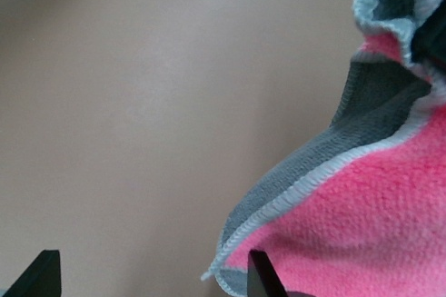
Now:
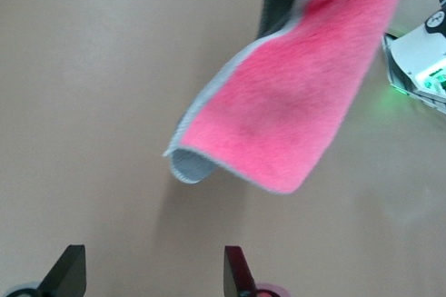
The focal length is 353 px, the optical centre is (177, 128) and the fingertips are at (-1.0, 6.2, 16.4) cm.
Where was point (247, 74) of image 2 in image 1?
[333, 200]
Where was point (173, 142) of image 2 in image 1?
[217, 263]
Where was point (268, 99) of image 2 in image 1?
[365, 240]
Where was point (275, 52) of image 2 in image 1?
[383, 175]
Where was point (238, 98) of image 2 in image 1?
[316, 230]
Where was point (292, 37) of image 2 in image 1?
[411, 155]
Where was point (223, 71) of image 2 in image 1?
[296, 186]
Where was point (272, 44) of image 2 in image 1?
[379, 162]
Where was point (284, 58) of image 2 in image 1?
[399, 188]
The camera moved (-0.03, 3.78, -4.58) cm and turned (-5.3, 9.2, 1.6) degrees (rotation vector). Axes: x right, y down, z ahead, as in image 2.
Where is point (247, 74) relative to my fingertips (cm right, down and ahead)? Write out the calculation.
In image 1: (333, 200)
Lens distortion: small
Corrected for the turn = (333, 200) rotated by (5.3, -9.2, -1.6) degrees = (269, 160)
Shift in y = 160 − 74 = 86 px
Pixels from centre = 160 − 128 = 32 px
Depth = (focal length × move down − pixels from centre × move ahead) ÷ shift = (353 × 3.78 − 32 × (-4.58)) ÷ 86 = (1334.34 − (-146.56)) ÷ 86 = 1480.9 ÷ 86 = 17.2 cm
Right of the camera = (x − centre x) × depth ÷ focal length = (247 − 177) × 17.2 ÷ 353 = 3.4 cm
Down from the camera = (y − centre y) × depth ÷ focal length = (74 − 128) × 17.2 ÷ 353 = -2.6 cm
Offset = (right, down, depth) − fingertips = (3.4, -2.6, 17.2) − (-1.0, 6.2, 16.4) = (4.4, -8.8, 0.8) cm
Between the fingers? no
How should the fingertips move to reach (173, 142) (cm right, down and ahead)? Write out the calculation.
In image 1: (217, 263)
Lens distortion: small
Corrected for the turn = (217, 263) rotated by (5.3, -9.2, -1.6) degrees = (163, 226)
Shift in y = 226 − 142 = 84 px
Pixels from centre = 226 − 128 = 98 px
Depth = (focal length × move down − pixels from centre × move ahead) ÷ shift = (353 × 3.78 − 98 × (-4.58)) ÷ 84 = (1334.34 − (-448.84)) ÷ 84 = 1783.18 ÷ 84 = 21.2 cm
Right of the camera = (x − centre x) × depth ÷ focal length = (173 − 177) × 21.2 ÷ 353 = -0.2 cm
Down from the camera = (y − centre y) × depth ÷ focal length = (142 − 128) × 21.2 ÷ 353 = 0.8 cm
Offset = (right, down, depth) − fingertips = (-0.2, 0.8, 21.2) − (-1.0, 6.2, 16.4) = (0.8, -5.4, 4.8) cm
Between the fingers? no
